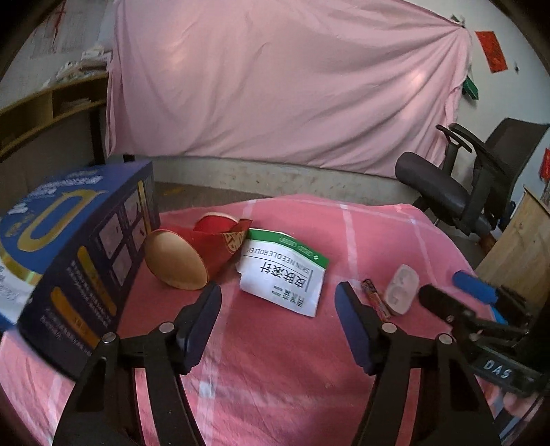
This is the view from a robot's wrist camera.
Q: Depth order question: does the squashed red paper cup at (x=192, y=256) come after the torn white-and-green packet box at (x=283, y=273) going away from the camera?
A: No.
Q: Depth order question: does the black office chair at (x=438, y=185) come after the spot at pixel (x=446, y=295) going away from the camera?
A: Yes.
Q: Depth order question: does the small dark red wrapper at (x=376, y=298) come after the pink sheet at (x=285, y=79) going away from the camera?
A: No.
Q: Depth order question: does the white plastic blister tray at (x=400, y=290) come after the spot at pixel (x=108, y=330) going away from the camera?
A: Yes.
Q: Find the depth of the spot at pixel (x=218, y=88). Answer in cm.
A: 78.7 centimeters.
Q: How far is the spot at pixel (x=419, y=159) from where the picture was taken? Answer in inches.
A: 28.4 inches.
